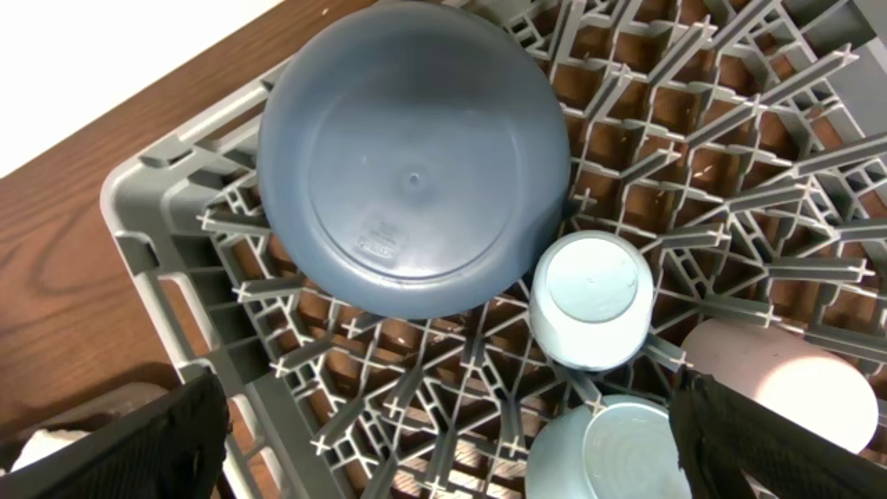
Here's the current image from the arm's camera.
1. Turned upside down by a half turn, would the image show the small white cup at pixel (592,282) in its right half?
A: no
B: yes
A
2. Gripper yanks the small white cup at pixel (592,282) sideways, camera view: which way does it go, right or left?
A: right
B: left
B
